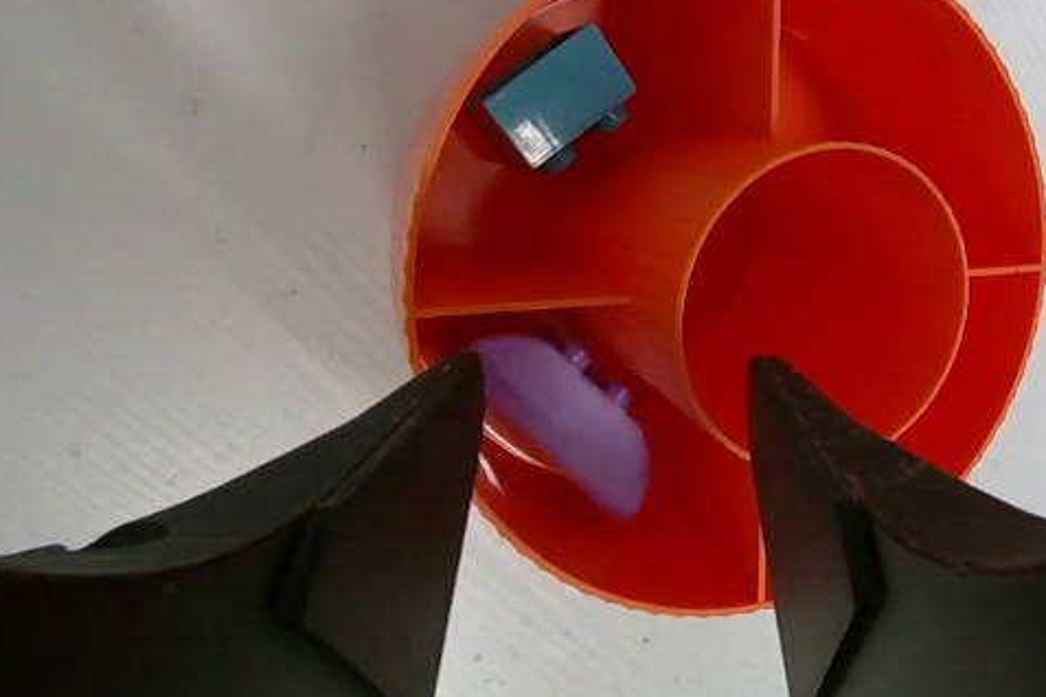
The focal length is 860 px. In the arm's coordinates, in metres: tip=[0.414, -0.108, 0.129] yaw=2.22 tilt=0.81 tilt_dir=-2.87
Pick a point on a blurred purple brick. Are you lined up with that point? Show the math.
Blurred purple brick: at (569, 415)
Going straight down, the gripper lands at: (523, 310)
Error right in the image ≈ 0.006 m
Error up in the image ≈ -0.023 m
Image right, in the arm's axes = (cos(yaw), sin(yaw)) = (cos(2.22), sin(2.22)) = (-0.605, 0.797)
Image up, in the arm's axes = (-sin(yaw), cos(yaw)) = (-0.797, -0.605)
Move = error right × image right + error up × image up = 0.006 × (-0.605, 0.797) + (-0.023) × (-0.797, -0.605) = (0.015, 0.019) m
Goal = tip + move = (0.414, -0.108) + (0.015, 0.019) = (0.429, -0.089) m
Length of the move = √(0.015² + 0.019²) = 0.024 m
Lined up (within 0.02 m)? 0.024 ≥ 0.02, so no
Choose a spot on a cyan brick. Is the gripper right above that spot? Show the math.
Cyan brick: at (560, 95)
Going straight down, the gripper lands at: (523, 310)
Error right in the image ≈ 0.005 m
Error up in the image ≈ 0.050 m
Image right, in the arm's axes = (cos(yaw), sin(yaw)) = (cos(2.22), sin(2.22)) = (-0.605, 0.797)
Image up, in the arm's axes = (-sin(yaw), cos(yaw)) = (-0.797, -0.605)
Move = error right × image right + error up × image up = 0.005 × (-0.605, 0.797) + 0.050 × (-0.797, -0.605) = (-0.043, -0.026) m
Goal = tip + move = (0.414, -0.108) + (-0.043, -0.026) = (0.371, -0.134) m
Length of the move = √((-0.043)² + (-0.026)²) = 0.050 m
Lined up (within 0.02 m)? 0.050 ≥ 0.02, so no
